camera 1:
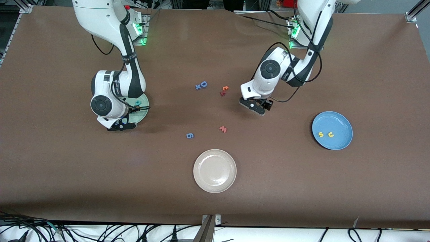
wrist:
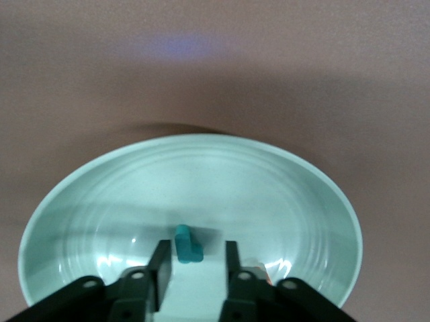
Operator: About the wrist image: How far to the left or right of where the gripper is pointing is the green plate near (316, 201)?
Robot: 6.9 centimetres to the right
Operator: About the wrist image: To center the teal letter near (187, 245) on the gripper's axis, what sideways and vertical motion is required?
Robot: 0.7 centimetres to the left and 1.0 centimetres up
